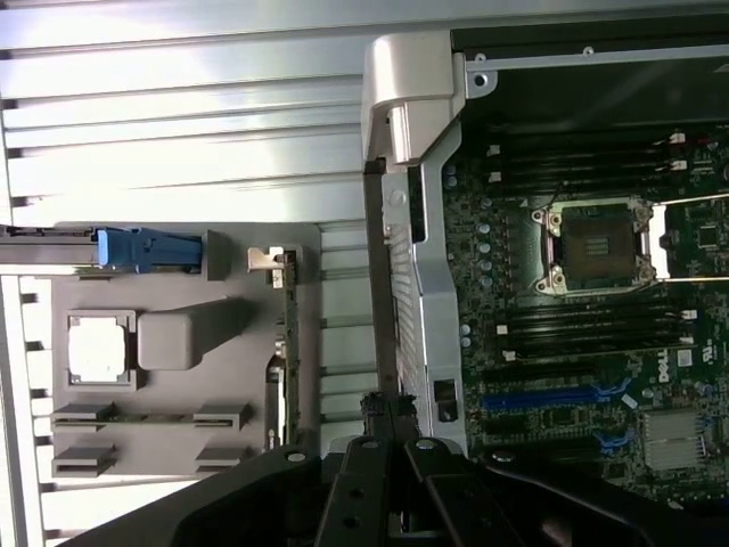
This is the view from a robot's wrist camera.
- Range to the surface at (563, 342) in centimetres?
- 35.3 centimeters
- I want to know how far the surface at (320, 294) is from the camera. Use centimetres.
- 37.2 centimeters
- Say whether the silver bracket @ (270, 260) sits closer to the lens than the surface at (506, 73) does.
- no
